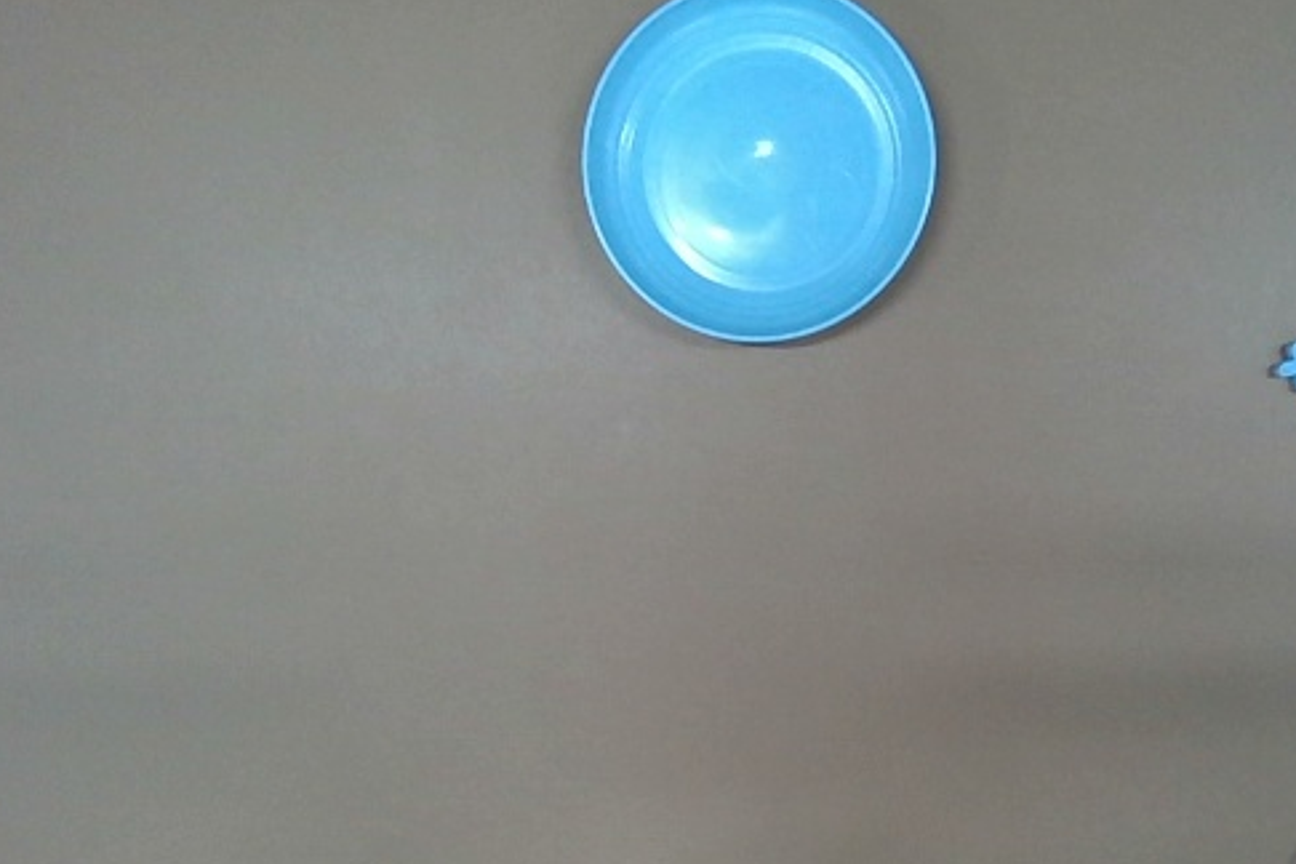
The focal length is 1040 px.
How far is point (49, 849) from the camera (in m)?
0.69
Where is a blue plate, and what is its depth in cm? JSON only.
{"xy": [761, 132], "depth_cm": 59.5}
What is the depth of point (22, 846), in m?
0.69
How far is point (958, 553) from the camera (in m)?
0.63
